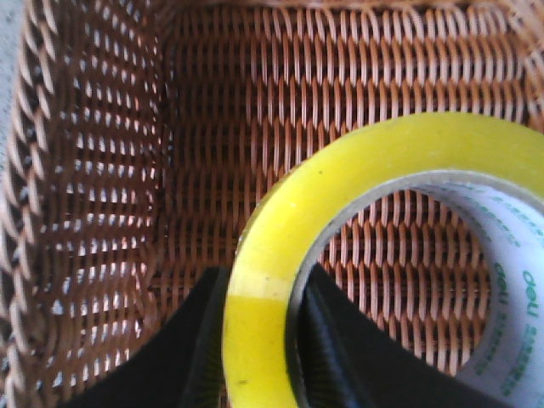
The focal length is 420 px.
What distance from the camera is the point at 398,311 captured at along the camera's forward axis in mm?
190

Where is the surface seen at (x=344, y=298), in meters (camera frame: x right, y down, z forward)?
(0.015, 0.024, 0.089)

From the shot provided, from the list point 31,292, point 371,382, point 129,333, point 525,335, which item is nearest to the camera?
point 371,382

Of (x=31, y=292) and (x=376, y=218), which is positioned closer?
(x=31, y=292)

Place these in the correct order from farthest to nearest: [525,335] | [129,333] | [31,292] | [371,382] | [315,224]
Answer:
[129,333]
[31,292]
[525,335]
[315,224]
[371,382]

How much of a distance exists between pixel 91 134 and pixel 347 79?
4.66 inches

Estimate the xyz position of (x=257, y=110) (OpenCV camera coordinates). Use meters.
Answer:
(-0.007, -0.036, 0.203)

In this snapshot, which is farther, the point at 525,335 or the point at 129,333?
the point at 129,333

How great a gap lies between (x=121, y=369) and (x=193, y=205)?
0.136 metres

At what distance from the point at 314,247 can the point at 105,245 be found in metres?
0.112

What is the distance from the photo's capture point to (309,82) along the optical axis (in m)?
0.204

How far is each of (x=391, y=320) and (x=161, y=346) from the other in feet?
0.466

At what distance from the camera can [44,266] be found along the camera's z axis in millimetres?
146

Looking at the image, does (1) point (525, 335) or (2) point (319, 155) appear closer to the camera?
(2) point (319, 155)

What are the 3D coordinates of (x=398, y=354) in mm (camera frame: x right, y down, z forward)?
(21, 28, 70)

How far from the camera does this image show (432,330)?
189 millimetres

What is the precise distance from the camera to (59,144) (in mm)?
153

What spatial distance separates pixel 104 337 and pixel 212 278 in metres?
0.096

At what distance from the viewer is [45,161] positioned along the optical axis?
0.148 m

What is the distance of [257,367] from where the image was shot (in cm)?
9.2

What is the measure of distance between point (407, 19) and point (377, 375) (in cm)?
18.4

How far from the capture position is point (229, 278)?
103 mm

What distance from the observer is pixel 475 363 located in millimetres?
136
